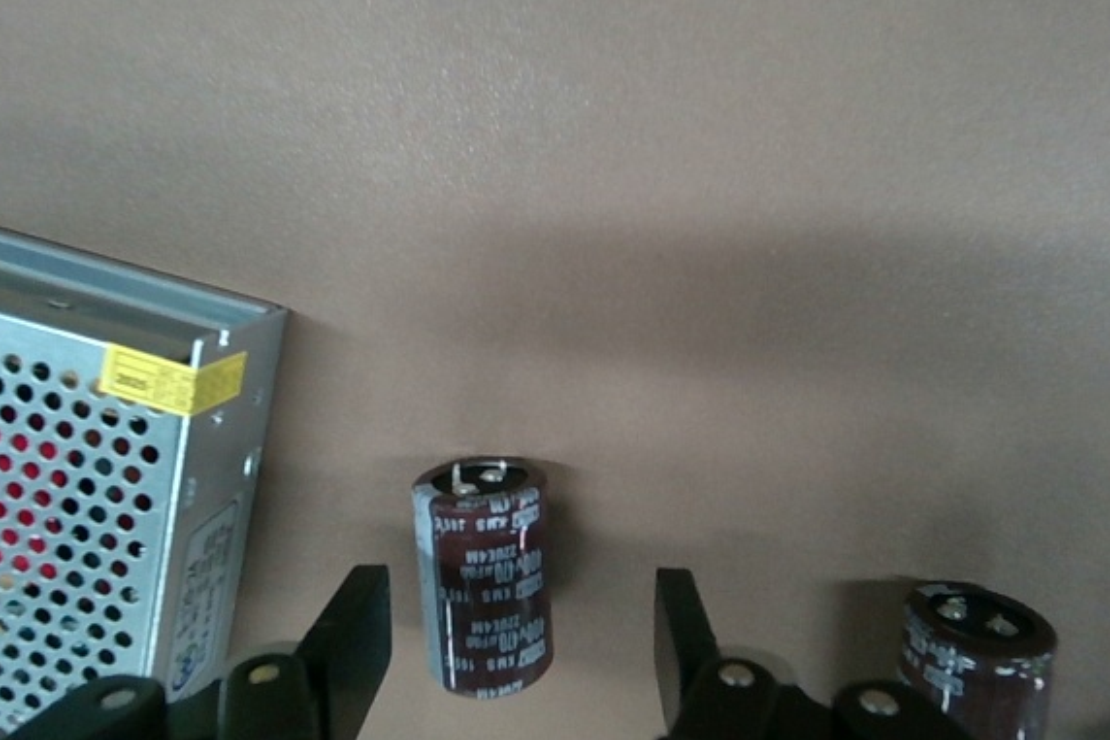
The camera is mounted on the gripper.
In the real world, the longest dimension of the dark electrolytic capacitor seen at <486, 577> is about 2 inches.
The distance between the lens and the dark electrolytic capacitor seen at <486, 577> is 6 inches.
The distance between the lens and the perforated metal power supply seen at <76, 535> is 6 inches.
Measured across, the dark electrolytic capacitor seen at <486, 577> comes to 1 inch.
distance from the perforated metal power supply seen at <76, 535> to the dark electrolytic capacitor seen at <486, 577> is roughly 3 inches
